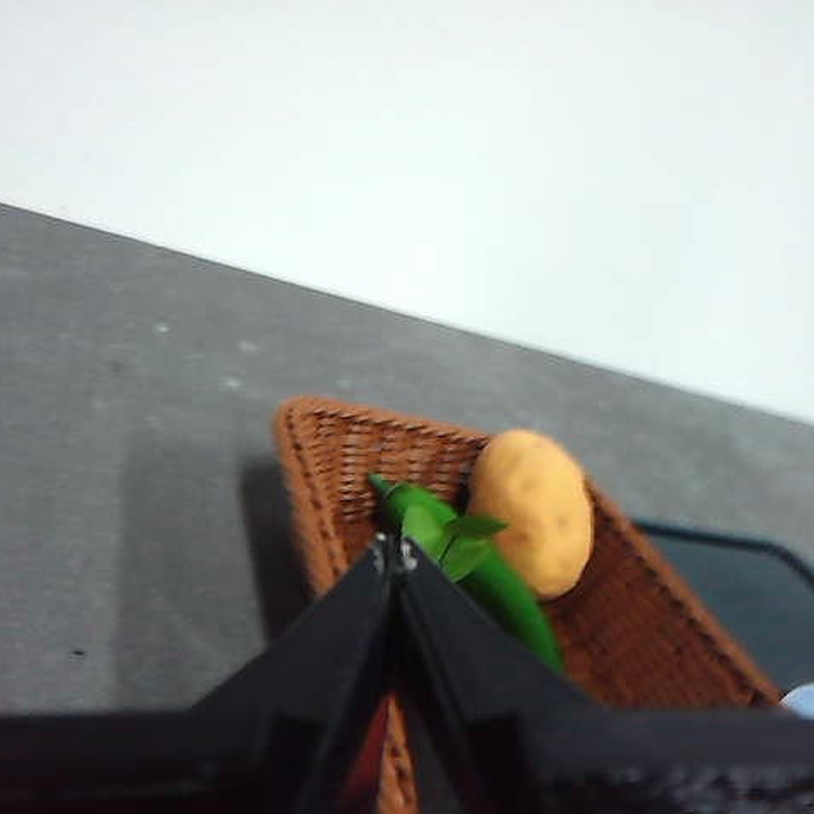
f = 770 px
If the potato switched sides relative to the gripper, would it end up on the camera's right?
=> no
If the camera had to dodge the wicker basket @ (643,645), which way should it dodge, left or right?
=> left
